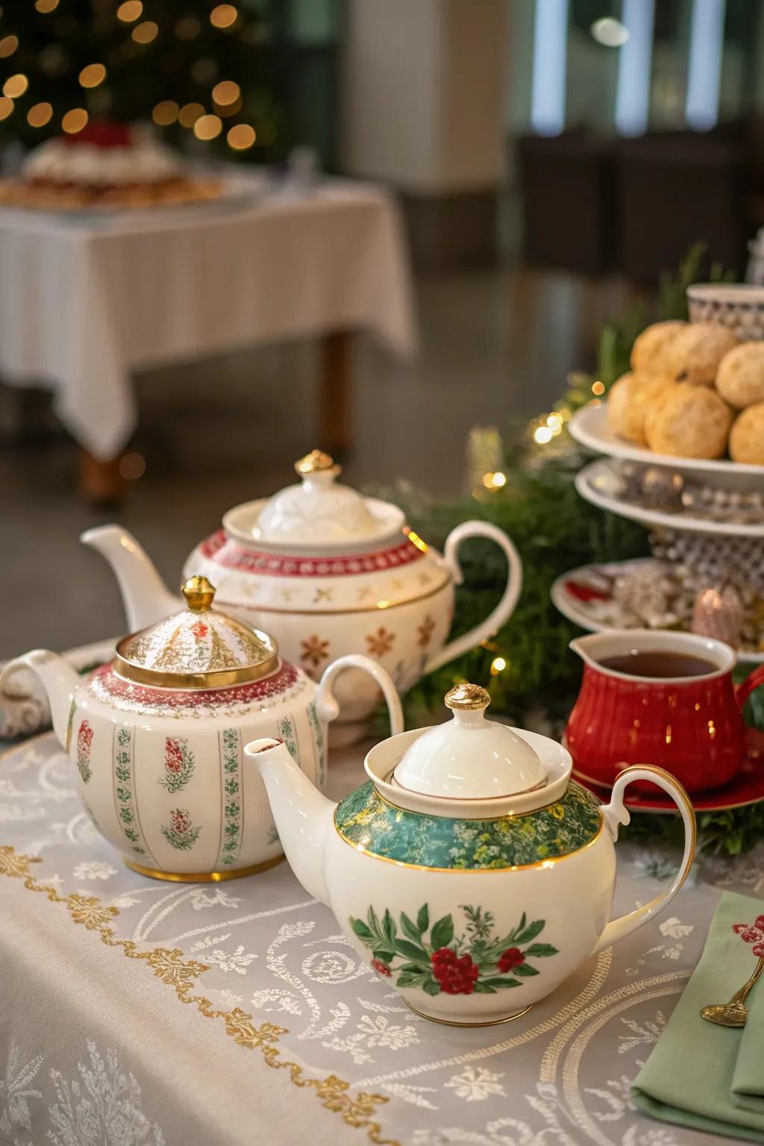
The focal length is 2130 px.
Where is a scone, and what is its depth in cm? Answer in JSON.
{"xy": [689, 423], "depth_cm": 152.4}
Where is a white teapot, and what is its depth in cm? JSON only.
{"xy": [464, 859], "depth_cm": 109.3}
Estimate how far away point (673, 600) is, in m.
1.583
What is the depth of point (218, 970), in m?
1.199
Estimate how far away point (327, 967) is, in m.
1.203
